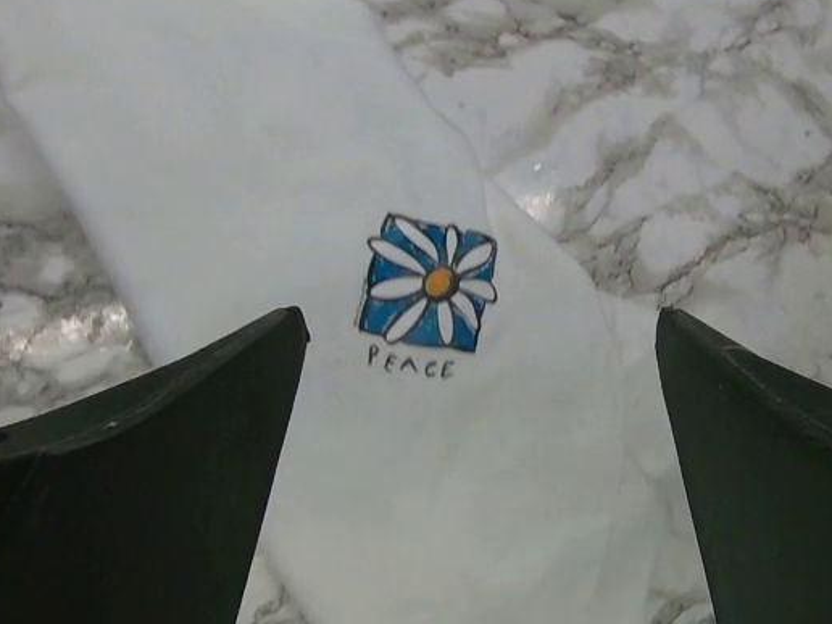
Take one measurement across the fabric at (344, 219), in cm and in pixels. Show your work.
True size ≈ 20.2 cm
Opposite edges: (142, 337), (468, 147)
Apparent size = √((468 - 142)² + (337 - 147)²) = 377 px
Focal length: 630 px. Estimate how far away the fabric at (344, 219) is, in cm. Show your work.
Distance from the camera = focal length · true size / apparent size = 630 · 20.2 / 377 = 33.8 cm
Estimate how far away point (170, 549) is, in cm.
9.1
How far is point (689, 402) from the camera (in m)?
0.126
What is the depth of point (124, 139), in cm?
32.2
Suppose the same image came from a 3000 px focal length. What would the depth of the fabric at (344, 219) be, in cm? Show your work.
Distance from the camera = focal length · true size / apparent size = 3000 · 20.2 / 377 = 160.7 cm
